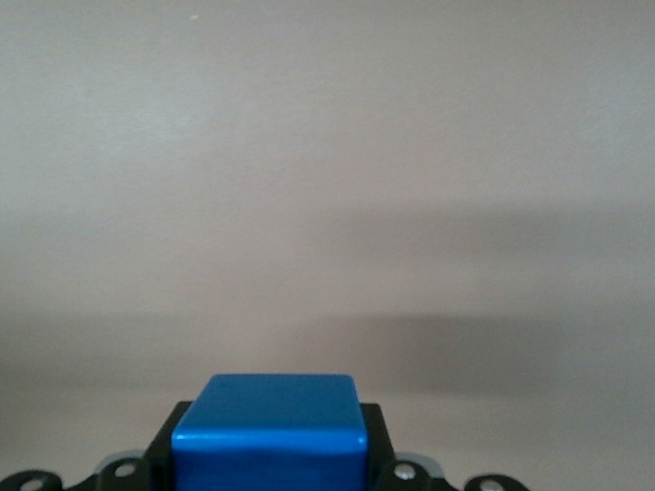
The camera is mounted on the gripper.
Is it the case that the point at column 24, row 110 is closer to the camera than the point at column 269, row 399?
no
Report the depth value at the point at column 398, row 304. Report lengths in inches. Tell me briefly.
12.2 inches from the camera.
What is the direct line distance between the point at column 269, row 399 and the point at column 635, row 130? Report lengths in inches. Tell me briefly.
I'd say 10.6 inches.
What's the distance to the point at column 120, row 423 from the camera position? Report lengths in inches. Tell me briefly.
About 13.1 inches from the camera.
What depth does the camera see the point at column 149, row 287 at? Report lengths in inches. Tell me briefly.
12.4 inches.
What depth would a depth sensor at the camera report for the point at column 512, row 52? Report lengths in inches. Tell me briefly.
It's 11.1 inches away.
How much distance separates the camera from the point at column 635, row 130? Report lengths in inches. Tell me briefly.
11.3 inches from the camera.
Could you tell me how far apart the point at column 24, row 110 and the point at column 149, row 287 really are? Report lengths in inches. Tell me briefly.
approx 5.4 inches
